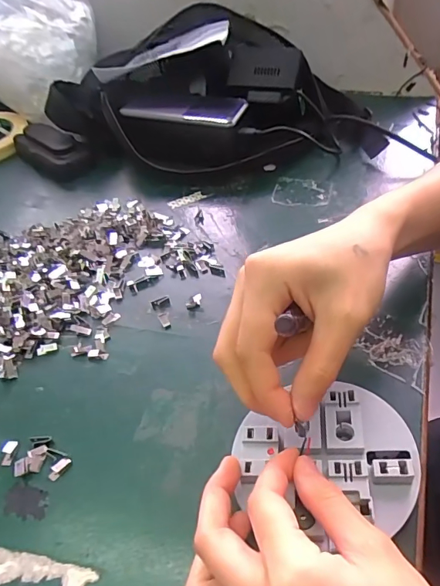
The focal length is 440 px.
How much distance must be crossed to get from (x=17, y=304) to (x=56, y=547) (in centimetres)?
18.9

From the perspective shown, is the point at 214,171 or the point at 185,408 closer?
the point at 185,408

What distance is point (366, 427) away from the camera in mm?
241

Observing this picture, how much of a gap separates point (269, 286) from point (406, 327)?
151 millimetres

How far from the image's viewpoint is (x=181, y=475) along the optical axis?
0.254 meters

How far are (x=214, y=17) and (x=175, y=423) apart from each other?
451 millimetres

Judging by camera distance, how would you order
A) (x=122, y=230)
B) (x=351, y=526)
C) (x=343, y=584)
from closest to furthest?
(x=343, y=584) → (x=351, y=526) → (x=122, y=230)

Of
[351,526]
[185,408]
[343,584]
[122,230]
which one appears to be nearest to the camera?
[343,584]

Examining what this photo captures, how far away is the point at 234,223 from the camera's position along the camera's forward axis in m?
0.418

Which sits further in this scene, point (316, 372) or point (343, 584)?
point (316, 372)

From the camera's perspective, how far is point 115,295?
37.1 cm

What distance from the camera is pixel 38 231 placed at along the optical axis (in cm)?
42.7

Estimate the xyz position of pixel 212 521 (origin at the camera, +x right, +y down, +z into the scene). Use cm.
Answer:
(-0.2, 10.6, 19.6)

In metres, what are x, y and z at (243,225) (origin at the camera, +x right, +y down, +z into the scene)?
(0.025, -0.060, 0.417)

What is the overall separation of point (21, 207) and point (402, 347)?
39.4 centimetres

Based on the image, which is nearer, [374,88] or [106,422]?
[106,422]

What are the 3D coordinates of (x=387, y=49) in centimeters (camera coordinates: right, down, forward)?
(20.2, -28.5, 53.5)

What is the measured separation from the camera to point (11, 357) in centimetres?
33.9

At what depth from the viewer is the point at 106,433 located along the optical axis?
28.2 cm

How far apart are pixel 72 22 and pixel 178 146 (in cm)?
20.5

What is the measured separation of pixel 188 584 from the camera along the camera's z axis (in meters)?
0.189

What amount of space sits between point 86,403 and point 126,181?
27.2 centimetres

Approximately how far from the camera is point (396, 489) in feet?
0.715
